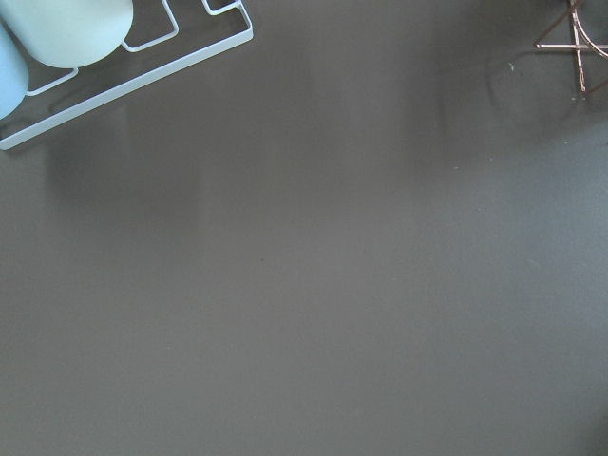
| the surface at <590, 313> depth (from camera) | 0.365 m |
| d(the surface at <569, 200>, the surface at <481, 142>) | 0.089 m |
| the surface at <384, 370> z-depth | 0.351 m |
| camera-to-surface at <201, 15> distance | 0.374 m |
| depth of the surface at <569, 200> | 0.374 m |
